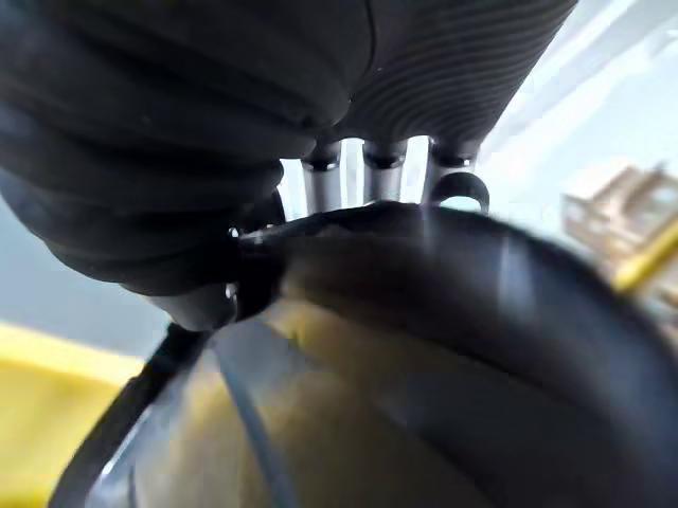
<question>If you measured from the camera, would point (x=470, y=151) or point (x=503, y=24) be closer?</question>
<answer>point (x=503, y=24)</answer>
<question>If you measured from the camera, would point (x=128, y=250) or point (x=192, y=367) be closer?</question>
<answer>point (x=128, y=250)</answer>
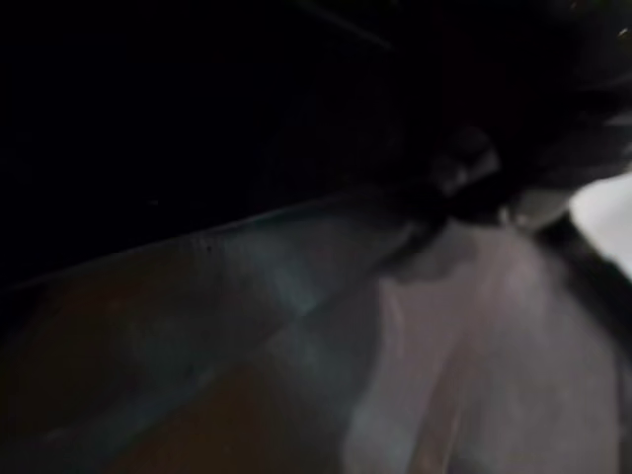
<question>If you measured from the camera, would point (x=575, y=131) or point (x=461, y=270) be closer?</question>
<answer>point (x=575, y=131)</answer>
